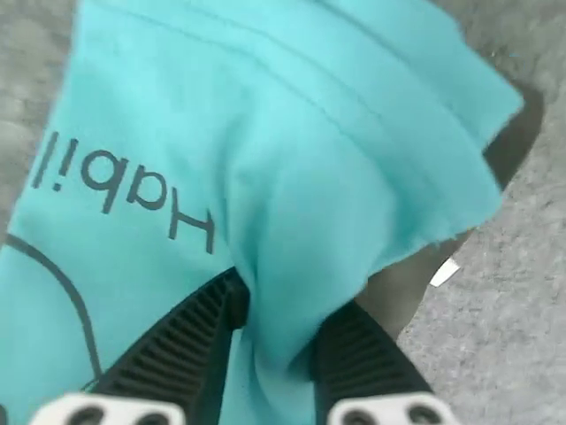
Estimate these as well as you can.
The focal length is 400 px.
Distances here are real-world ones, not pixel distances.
- How distant is pixel (x=154, y=170) from pixel (x=178, y=275)?
- About 36 mm apart.
- I need the depth offset of pixel (x=539, y=301) relative to pixel (x=187, y=394), please.
- Depth difference is 134 mm.
- Which is closer: pixel (x=136, y=387), pixel (x=178, y=275)?
- Should be pixel (x=136, y=387).
